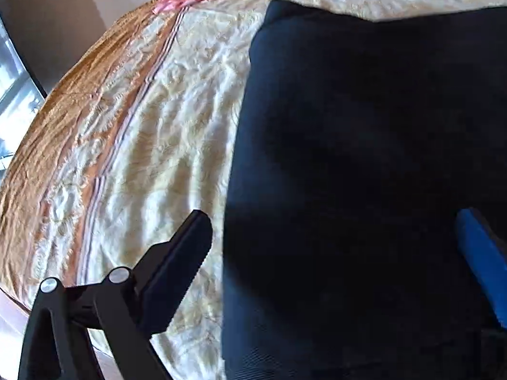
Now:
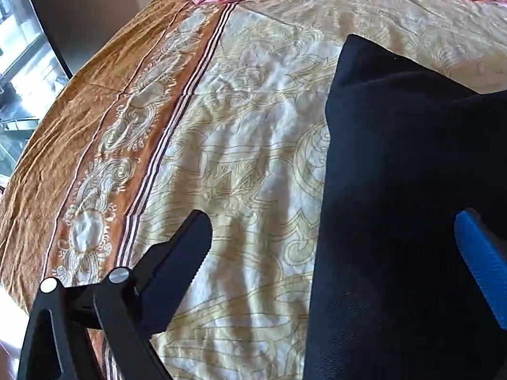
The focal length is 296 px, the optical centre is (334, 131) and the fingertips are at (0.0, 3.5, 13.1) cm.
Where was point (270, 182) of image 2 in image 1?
[212, 127]
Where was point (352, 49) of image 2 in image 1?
[274, 4]
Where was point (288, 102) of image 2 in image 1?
[230, 68]
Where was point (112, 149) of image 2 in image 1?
[87, 134]
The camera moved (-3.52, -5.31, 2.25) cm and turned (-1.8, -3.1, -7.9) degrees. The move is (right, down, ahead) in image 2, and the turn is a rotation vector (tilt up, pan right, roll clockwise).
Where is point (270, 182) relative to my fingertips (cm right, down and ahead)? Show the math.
Match in image 1: (212, 127)
Lens distortion: small
Without the rotation = (212, 127) rotated by (1.8, 3.1, 7.9) degrees = (232, 103)
Disparity in y = 103 - 182 = -79 px
Pixels from centre = 103 - 131 = -28 px
Depth = (focal length · move down - pixels from centre · move ahead) / disparity = (296 · (-5.31) - (-28) · 2.25) / (-79) = (-1571.76 - (-63)) / (-79) = -1508.76 / (-79) = 19.1 cm
Right of the camera ≈ -4.3 cm
Down from the camera ≈ 3.4 cm
Offset = (right, down, depth) - fingertips = (-4.3, 3.4, 19.1) - (0.0, 3.5, 13.1) = (-4.3, -0.1, 6.0) cm
Between the fingers? no
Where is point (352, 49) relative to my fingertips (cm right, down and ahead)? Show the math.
Match in image 1: (274, 4)
Lens distortion: too large to triangulate
Depth by eye ≈ 19.0 cm
Right of the camera = (x - centre x) · depth / focal length = (352 - 334) · 19.0 / 296 = 1.2 cm
Down from the camera = (y - centre y) · depth / focal length = (49 - 131) · 19.0 / 296 = -5.3 cm
Offset = (right, down, depth) - fingertips = (1.2, -5.3, 19.0) - (0.0, 3.5, 13.1) = (1.2, -8.8, 5.9) cm
Between the fingers? no
